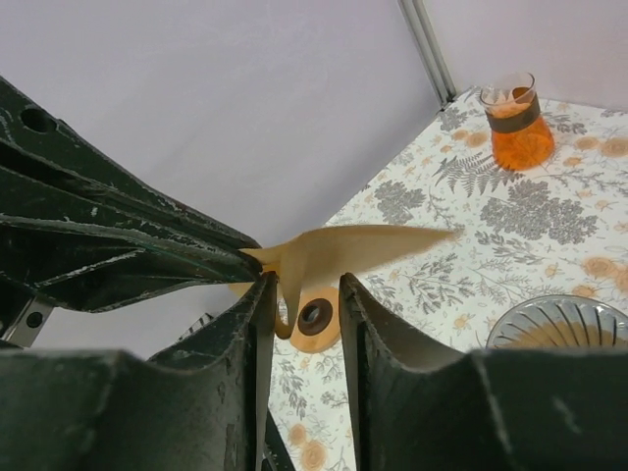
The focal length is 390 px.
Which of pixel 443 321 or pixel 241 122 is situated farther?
pixel 241 122

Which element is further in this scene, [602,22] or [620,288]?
[602,22]

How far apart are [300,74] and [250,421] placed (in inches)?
28.05

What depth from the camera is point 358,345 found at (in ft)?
0.292

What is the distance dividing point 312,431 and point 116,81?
59.1cm

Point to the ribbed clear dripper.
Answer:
(561,316)

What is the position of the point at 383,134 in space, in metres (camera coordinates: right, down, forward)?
(0.156, -0.225, 0.848)

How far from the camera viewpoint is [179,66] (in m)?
0.610

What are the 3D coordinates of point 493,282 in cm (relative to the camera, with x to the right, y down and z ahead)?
(24.8, 6.2, 52.4)

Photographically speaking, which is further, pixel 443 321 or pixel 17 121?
pixel 443 321

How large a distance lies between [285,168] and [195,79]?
0.761 feet

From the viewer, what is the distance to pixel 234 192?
2.449 feet

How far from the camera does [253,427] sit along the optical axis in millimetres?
83

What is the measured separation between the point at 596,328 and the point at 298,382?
0.413 metres

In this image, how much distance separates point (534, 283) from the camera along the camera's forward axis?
19.40 inches

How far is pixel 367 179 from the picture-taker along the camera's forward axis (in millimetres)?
880

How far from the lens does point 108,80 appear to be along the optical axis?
57.5 cm

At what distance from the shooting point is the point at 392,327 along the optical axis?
0.092 metres
